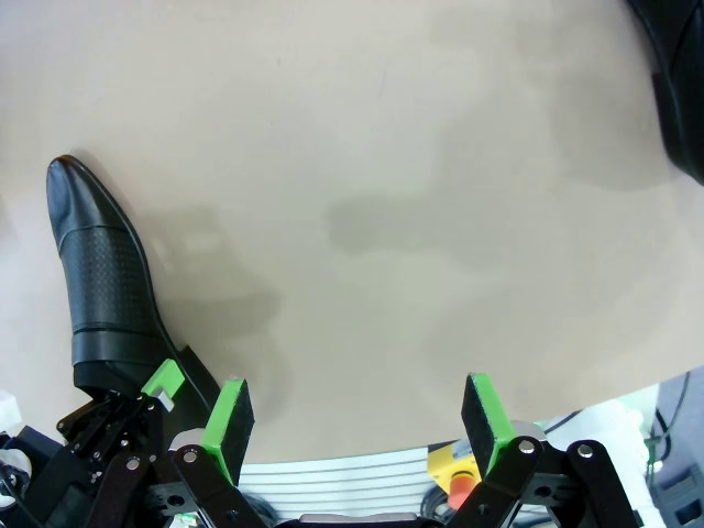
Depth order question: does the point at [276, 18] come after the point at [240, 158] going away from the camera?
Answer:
No.
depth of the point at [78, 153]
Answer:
About 27 centimeters.
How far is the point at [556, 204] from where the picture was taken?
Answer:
Somewhere near 24 centimeters.
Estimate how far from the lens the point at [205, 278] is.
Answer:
Looks like 30 centimeters.
